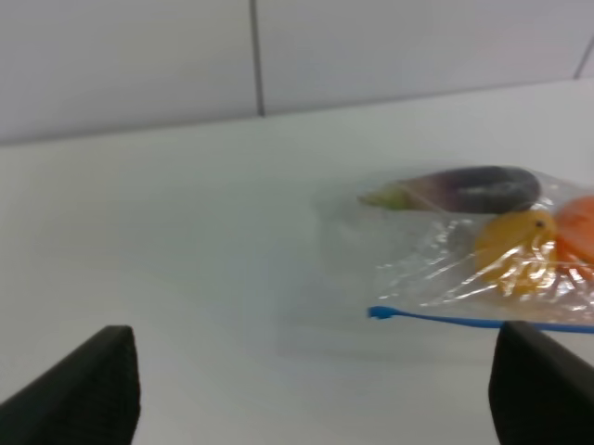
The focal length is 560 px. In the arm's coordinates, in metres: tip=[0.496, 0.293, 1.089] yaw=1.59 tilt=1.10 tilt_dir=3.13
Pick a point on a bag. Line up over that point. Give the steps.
Bag: pixel (464, 270)
Where the gripper would land: below the picture
Offset right in the picture ≈ 0.149 m
Offset up in the picture ≈ 0.223 m
Picture right, in the arm's axes = (cos(yaw), sin(yaw)) = (cos(1.59), sin(1.59)) = (-0.019, 1.000)
Picture up, in the arm's axes = (-sin(yaw), cos(yaw)) = (-1.000, -0.019)
Move = offset right × picture right + offset up × picture up = 0.149 × (-0.019, 1.000) + 0.223 × (-1.000, -0.019) = (-0.226, 0.145) m
New position = tip + move = (0.496, 0.293) + (-0.226, 0.145) = (0.270, 0.438) m
Distance to move = √((-0.226)² + 0.145²) = 0.269 m
Lined up before moving (within 0.02 m)? 0.269 ≥ 0.02, so no
